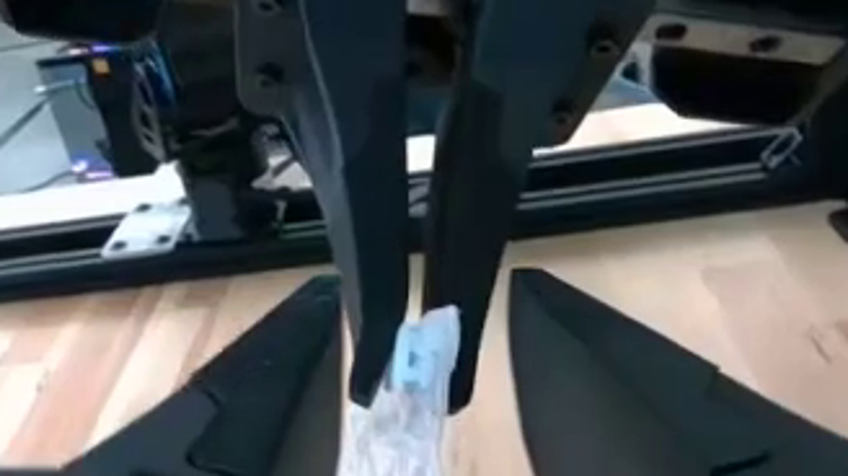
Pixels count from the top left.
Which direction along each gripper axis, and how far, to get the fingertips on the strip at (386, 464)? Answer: left 0.005 m; down 0.031 m; forward 0.007 m
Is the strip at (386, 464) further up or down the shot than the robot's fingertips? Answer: down
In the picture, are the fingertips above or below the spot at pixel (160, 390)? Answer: above
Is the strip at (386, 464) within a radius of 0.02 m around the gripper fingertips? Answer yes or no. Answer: no
